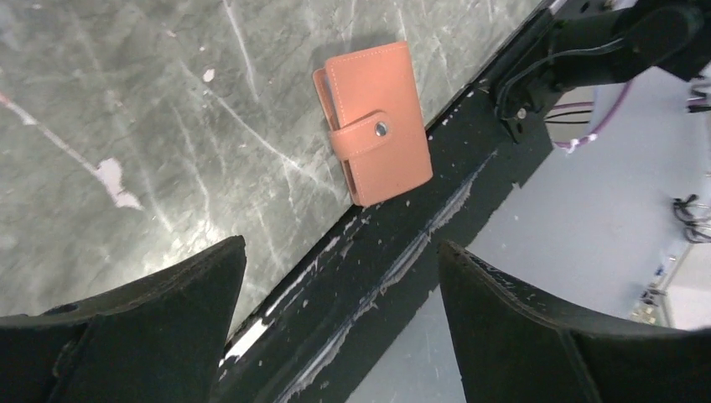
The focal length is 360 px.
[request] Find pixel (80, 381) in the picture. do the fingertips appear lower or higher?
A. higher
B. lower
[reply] A. higher
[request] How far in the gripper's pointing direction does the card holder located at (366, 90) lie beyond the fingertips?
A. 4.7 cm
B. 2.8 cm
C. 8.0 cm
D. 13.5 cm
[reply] D. 13.5 cm
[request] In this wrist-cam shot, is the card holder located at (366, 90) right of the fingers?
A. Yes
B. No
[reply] A. Yes
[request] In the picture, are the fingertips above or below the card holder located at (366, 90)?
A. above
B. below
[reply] B. below
